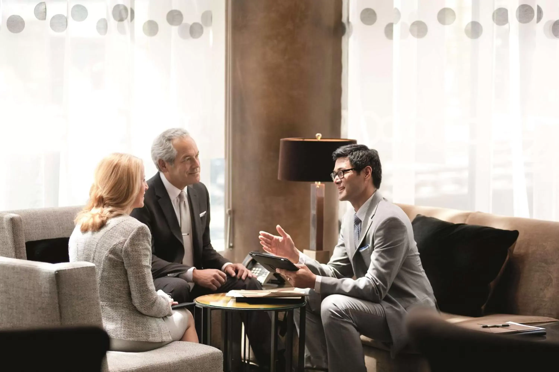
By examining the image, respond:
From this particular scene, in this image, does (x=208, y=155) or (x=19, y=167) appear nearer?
(x=19, y=167)

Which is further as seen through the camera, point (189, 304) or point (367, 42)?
point (367, 42)

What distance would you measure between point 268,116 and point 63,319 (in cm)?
495

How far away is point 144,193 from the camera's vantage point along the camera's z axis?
726 cm

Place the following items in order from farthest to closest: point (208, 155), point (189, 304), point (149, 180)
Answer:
point (208, 155), point (149, 180), point (189, 304)

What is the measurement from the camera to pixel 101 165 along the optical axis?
220 inches

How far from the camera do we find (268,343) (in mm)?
7341

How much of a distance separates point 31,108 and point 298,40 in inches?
94.5

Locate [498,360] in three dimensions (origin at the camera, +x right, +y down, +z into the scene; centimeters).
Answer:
(48, 38, 282)

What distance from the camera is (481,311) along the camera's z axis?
21.9 ft

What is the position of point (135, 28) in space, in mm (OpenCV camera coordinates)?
(-946, -1033, 8524)

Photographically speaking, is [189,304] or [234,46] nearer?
[189,304]

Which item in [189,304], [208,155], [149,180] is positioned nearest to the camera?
[189,304]

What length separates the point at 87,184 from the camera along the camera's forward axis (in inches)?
321

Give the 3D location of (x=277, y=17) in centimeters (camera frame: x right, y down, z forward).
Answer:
(-2, -121, 928)

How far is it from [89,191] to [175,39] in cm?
206

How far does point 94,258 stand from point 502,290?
248 centimetres

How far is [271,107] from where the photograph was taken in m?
9.33

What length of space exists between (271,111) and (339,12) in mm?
970

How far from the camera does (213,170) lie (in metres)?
9.40

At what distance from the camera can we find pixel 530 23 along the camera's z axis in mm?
8157

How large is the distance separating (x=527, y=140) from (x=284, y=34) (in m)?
2.05

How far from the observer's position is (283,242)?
6.84 m
